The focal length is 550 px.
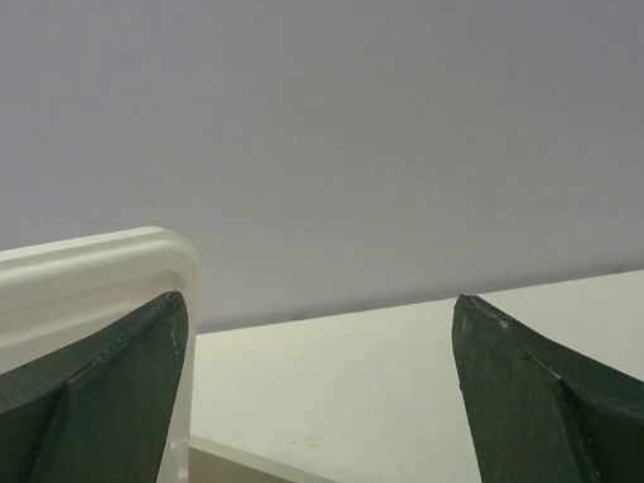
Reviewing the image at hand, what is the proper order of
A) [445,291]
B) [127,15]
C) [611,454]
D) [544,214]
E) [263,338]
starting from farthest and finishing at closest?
[263,338], [445,291], [544,214], [127,15], [611,454]

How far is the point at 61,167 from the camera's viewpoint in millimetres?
718

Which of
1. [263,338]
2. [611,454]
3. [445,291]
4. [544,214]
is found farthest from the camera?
[263,338]

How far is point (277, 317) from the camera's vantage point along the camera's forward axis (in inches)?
32.04

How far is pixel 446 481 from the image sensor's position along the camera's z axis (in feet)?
1.724

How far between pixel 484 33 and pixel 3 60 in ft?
1.770

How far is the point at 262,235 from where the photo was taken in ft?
2.393

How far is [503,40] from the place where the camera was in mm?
533

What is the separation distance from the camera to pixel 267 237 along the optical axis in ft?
2.394

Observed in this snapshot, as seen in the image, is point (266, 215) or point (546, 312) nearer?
point (546, 312)

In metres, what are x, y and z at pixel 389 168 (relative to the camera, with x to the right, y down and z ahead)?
(0.078, -0.085, 0.639)

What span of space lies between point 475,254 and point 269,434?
1.091 ft

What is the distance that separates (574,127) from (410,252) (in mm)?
241

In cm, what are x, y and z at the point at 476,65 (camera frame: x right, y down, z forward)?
(15.7, -17.8, 55.2)

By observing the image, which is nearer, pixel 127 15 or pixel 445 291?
pixel 127 15

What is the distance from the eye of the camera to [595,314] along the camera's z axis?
2.052 ft

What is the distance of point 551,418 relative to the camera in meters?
0.085

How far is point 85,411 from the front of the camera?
3.44 inches

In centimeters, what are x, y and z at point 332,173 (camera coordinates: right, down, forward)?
(1.3, -8.1, 65.5)

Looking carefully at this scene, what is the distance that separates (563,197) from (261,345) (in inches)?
17.55

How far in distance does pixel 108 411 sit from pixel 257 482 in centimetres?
40.8

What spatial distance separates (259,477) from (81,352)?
395 millimetres

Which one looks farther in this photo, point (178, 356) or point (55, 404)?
point (178, 356)
